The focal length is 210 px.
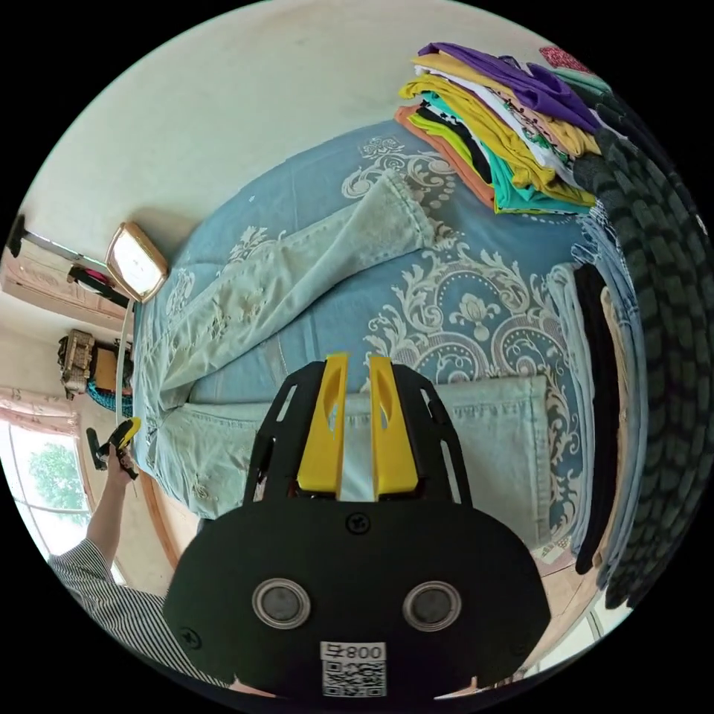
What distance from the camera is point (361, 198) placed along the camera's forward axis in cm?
30.7

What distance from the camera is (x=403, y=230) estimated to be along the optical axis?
0.761 ft

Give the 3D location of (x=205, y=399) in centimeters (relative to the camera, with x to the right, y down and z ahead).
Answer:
(-33.4, 7.5, 37.8)

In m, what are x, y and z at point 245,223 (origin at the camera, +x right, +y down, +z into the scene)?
(-0.299, -0.370, 0.427)

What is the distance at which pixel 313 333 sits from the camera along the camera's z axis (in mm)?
295

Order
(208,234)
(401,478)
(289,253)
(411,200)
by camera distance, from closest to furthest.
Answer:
(401,478) < (411,200) < (289,253) < (208,234)

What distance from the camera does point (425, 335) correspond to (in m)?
0.24

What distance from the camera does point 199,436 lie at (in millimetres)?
360

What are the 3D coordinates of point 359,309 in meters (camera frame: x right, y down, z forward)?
(0.000, -0.073, 0.274)

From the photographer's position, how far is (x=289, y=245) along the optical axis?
13.70 inches

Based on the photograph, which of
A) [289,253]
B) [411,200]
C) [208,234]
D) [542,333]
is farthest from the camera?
[208,234]

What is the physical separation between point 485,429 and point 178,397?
0.61 m

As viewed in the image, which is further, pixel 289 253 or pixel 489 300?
pixel 289 253

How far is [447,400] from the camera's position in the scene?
0.22 m

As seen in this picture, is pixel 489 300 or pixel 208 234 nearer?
pixel 489 300

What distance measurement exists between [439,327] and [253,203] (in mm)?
593

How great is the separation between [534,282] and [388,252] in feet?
0.64

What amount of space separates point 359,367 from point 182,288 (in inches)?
27.61

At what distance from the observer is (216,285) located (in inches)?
16.71

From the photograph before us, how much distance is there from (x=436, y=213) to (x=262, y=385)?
0.39 meters

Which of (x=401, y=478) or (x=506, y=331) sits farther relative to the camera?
(x=506, y=331)

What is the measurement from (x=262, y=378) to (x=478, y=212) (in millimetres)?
428

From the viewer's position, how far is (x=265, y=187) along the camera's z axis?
429 mm
